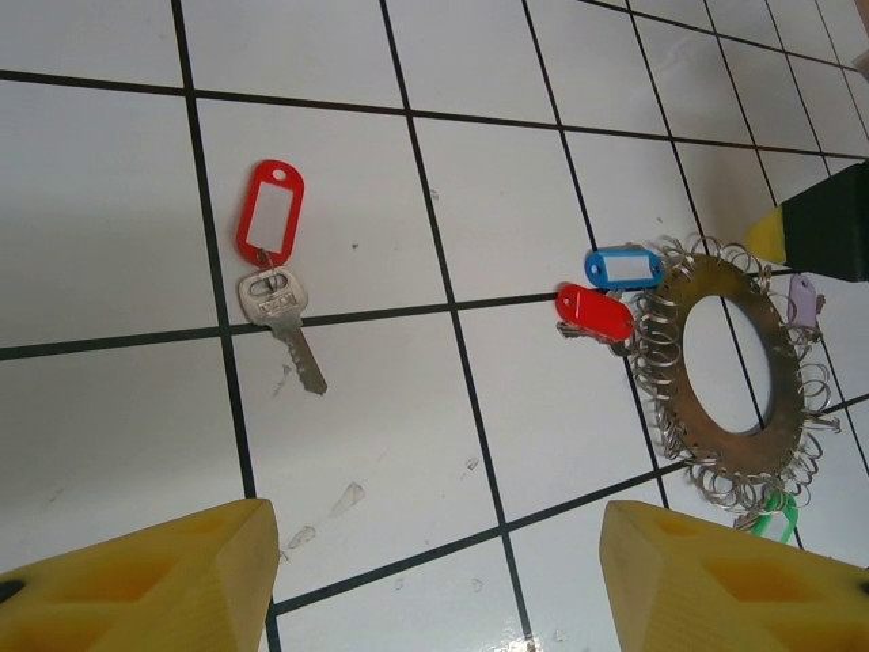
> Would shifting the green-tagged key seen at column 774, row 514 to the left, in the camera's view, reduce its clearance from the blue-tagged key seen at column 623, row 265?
yes
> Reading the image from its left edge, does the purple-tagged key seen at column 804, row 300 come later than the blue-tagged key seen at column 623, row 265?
yes
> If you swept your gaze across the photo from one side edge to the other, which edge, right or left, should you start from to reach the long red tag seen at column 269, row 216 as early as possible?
left
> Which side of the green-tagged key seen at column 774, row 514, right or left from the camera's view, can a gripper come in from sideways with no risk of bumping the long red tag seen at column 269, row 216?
right
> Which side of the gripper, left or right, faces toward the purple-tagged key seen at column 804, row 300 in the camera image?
right
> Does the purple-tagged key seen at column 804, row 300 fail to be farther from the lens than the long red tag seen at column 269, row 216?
no
